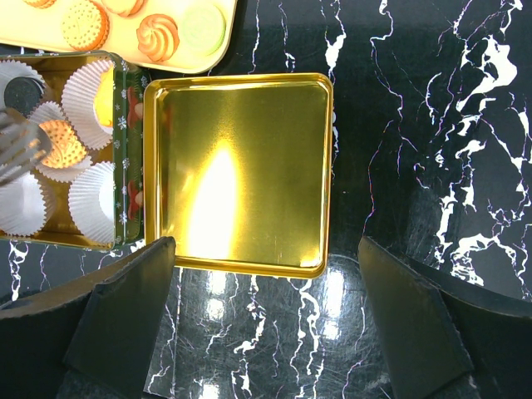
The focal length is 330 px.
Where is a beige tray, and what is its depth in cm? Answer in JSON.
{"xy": [30, 27], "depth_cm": 33.4}
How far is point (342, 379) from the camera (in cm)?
30.1
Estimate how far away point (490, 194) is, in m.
0.26
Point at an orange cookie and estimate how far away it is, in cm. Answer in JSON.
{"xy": [69, 151], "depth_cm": 31.3}
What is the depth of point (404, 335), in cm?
10.0
